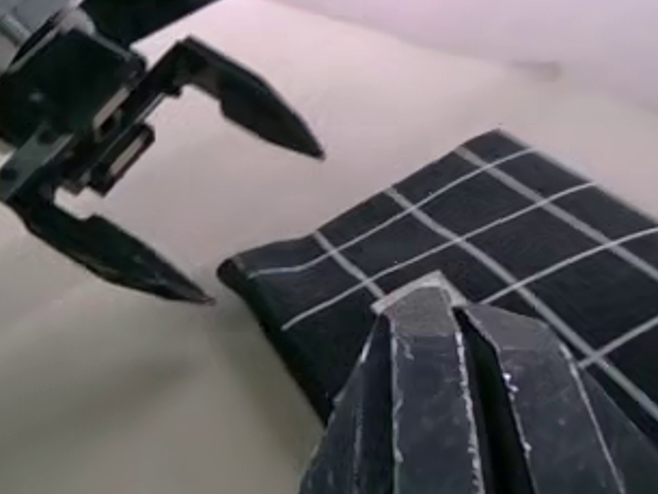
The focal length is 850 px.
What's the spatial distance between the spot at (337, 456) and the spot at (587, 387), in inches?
Just about 0.9 inches.
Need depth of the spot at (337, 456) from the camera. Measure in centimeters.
It's 6.7 centimeters away.
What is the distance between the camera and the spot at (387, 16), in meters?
0.564 meters, roughly.
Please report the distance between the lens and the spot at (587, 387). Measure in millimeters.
72 millimeters, roughly.
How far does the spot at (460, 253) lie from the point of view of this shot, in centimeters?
Roughly 29.9 centimeters from the viewpoint.
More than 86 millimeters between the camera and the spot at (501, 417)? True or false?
false
